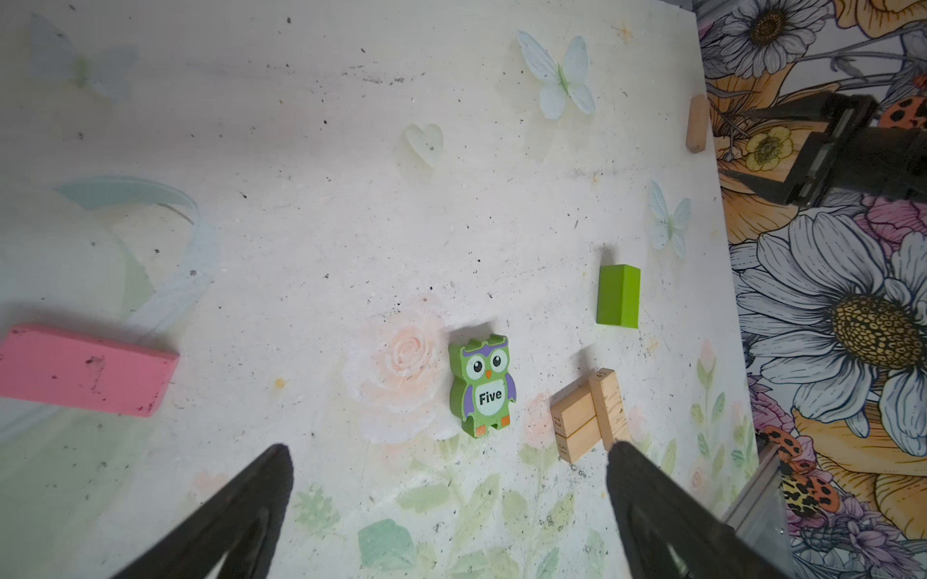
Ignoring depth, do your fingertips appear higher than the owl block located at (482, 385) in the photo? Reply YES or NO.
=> NO.
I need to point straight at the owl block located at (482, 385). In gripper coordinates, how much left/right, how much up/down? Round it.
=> It's 3 cm to the right and 10 cm down.
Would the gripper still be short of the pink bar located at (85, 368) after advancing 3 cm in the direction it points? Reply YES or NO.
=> YES
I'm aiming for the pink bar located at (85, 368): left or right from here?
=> The pink bar located at (85, 368)? left.
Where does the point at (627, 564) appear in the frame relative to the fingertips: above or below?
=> In the frame, the point at (627, 564) is below the fingertips.
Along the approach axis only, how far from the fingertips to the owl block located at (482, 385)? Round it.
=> Approximately 13 cm.
